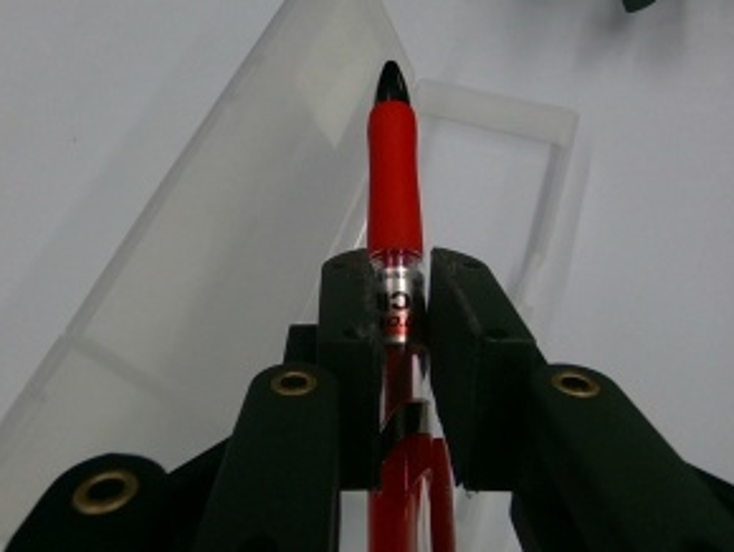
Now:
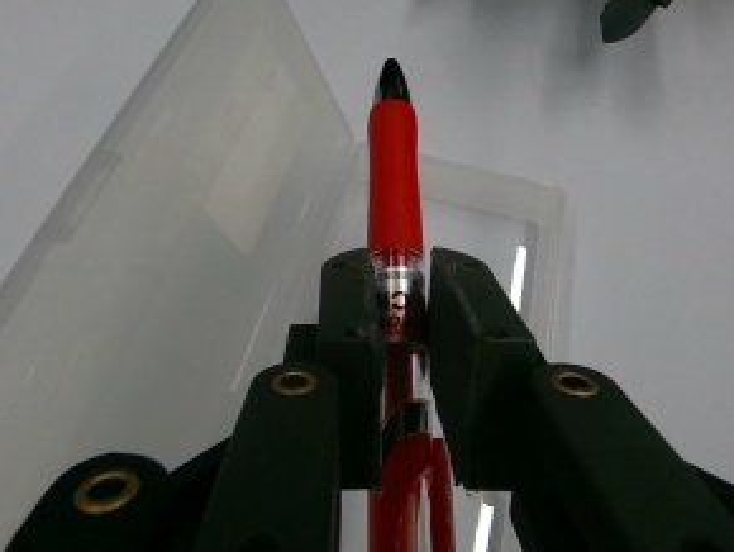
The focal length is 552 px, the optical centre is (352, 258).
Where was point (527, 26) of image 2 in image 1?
out of view
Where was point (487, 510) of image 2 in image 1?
hidden
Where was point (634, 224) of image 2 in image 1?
[642, 149]
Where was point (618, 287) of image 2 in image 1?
[622, 196]
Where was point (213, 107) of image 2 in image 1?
[315, 41]
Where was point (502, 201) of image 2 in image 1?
[532, 129]
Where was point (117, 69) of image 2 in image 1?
[237, 33]
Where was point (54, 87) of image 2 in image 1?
[191, 46]
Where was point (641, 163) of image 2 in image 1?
[656, 103]
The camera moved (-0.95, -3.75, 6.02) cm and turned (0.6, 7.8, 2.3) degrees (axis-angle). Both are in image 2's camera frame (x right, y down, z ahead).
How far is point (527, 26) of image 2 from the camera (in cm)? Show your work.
In image 1: out of view, so can't triangulate
Depth: about 25.3 cm
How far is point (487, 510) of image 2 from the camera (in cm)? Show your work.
In image 1: hidden, so can't triangulate
Depth: about 14.9 cm
